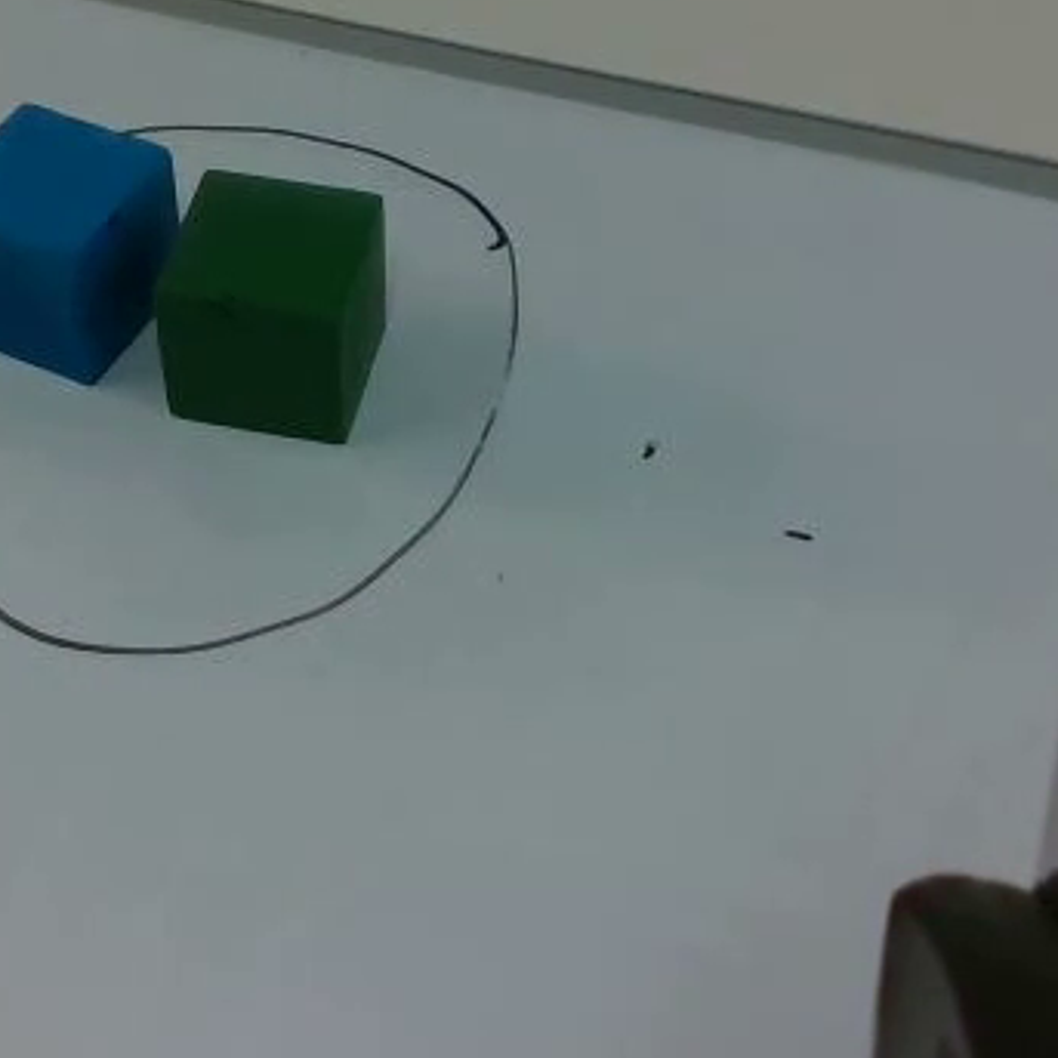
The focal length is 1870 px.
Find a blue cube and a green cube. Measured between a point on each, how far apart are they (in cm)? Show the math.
Blue cube: at (50, 242), depth ~ 48.4 cm
Green cube: at (279, 300), depth ~ 46.5 cm
Offset across the image ~ 6.1 cm
Depth offset = 48.4 - 46.5 = 1.9 cm
Straight-line distance = sqrt(offset across the image**2 + depth offset**2) = sqrt(6.1**2 + 1.9**2) = 6.4 cm
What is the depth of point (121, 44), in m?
0.627
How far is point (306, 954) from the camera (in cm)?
40.4
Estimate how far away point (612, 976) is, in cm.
39.8
